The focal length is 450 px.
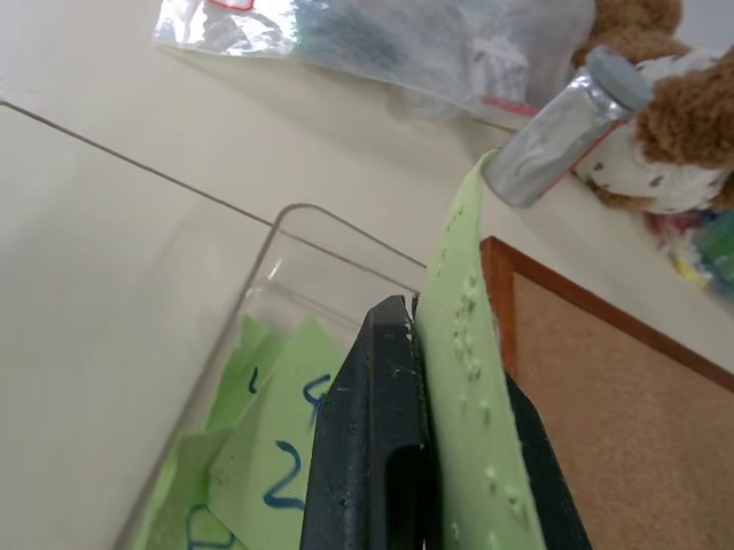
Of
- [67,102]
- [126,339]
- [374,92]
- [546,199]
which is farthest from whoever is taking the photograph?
[546,199]

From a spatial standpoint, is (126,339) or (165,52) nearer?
(126,339)

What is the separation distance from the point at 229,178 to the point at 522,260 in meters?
0.194

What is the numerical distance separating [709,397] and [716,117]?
0.664 ft

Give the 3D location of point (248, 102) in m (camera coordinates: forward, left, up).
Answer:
(0.267, 0.070, 0.103)

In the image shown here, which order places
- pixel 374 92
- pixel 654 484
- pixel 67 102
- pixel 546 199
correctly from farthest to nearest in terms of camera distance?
pixel 546 199 → pixel 374 92 → pixel 654 484 → pixel 67 102

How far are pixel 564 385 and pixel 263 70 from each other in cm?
26.7

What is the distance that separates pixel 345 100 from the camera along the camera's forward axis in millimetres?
319

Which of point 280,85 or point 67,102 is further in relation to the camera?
point 280,85

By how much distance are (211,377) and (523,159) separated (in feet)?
0.875

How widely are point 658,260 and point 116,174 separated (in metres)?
0.467

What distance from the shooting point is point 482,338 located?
5.9 cm

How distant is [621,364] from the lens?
0.298 metres

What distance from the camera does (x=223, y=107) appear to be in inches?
10.04

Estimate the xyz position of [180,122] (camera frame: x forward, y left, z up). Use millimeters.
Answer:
(237, 98, 82)

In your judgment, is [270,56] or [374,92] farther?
[374,92]

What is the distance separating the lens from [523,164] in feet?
1.089

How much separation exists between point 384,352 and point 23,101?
22.3 centimetres

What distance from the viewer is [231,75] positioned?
0.271 meters

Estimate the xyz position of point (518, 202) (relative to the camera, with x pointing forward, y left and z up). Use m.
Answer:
(0.346, -0.116, 0.057)

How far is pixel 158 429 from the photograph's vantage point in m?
0.152

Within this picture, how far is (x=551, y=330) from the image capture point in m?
0.282

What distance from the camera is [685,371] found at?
335 mm
